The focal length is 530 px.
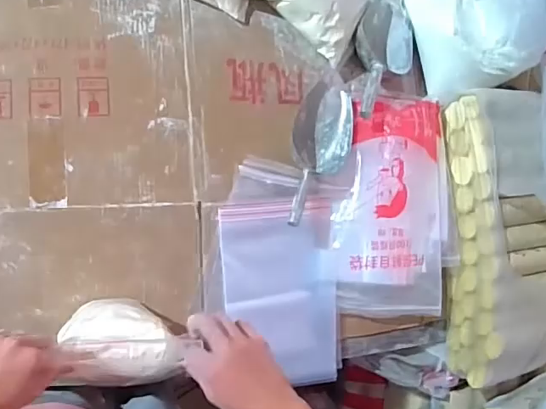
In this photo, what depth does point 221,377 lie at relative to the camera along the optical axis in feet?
1.684

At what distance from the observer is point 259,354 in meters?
0.521

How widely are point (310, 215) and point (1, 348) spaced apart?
0.569 meters

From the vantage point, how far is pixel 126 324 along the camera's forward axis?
0.581m

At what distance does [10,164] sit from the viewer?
68.3 centimetres

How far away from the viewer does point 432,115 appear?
966 mm

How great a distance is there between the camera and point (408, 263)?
941 millimetres

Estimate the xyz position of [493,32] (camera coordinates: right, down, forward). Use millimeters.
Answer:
(462, -334, 944)

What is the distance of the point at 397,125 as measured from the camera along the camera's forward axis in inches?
36.77

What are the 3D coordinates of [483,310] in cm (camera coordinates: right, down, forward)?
(42.9, 19.3, 96.6)

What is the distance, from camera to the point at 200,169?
82.3cm

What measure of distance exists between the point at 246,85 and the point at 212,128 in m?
0.098

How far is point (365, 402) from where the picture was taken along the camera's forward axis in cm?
144.8

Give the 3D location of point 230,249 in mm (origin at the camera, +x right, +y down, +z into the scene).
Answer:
(-68, 71, 829)
